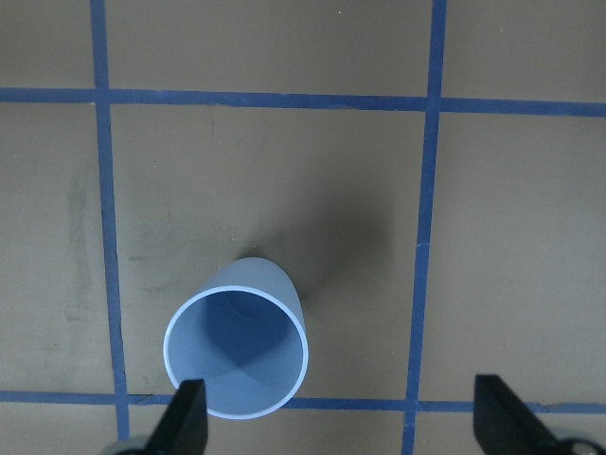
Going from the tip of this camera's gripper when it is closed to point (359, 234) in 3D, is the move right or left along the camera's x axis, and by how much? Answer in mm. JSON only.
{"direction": "right", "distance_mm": 29}

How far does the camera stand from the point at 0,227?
1.077 ft

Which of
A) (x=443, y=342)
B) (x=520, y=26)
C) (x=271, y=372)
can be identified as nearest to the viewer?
(x=271, y=372)

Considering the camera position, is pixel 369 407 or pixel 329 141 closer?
pixel 329 141

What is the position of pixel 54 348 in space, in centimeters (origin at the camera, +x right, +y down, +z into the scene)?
(-19.8, 9.6, 34.8)

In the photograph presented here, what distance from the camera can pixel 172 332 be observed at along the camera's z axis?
239 mm

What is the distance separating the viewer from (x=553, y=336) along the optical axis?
1.135ft

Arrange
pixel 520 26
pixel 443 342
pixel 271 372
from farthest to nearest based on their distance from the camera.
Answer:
1. pixel 443 342
2. pixel 520 26
3. pixel 271 372

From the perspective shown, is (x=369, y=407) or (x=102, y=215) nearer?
(x=102, y=215)

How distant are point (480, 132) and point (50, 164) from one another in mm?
311

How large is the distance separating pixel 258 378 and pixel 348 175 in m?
0.153

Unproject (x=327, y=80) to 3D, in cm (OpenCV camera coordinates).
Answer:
(1.6, -10.3, 30.8)

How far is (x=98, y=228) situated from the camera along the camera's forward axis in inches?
12.95

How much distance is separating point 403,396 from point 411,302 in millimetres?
80

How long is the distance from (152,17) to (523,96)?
26.3 centimetres

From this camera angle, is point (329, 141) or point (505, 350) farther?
point (505, 350)

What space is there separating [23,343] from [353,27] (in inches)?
13.66

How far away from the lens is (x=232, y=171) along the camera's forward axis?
32.1 centimetres

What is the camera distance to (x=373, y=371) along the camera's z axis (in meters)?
0.352

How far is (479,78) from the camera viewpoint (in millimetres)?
308

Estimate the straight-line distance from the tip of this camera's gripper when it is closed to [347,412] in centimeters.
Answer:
22.2

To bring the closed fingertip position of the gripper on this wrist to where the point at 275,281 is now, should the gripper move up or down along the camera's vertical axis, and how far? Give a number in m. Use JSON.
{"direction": "up", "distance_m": 0.024}

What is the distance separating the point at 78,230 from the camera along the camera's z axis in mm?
329

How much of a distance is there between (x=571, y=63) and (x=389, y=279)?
0.198 metres

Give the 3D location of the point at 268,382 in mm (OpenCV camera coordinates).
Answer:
(-22, 95, 271)

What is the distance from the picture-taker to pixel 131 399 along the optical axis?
357mm

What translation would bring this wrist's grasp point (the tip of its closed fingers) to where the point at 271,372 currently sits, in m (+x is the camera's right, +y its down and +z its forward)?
(-0.033, 0.034, 0.119)
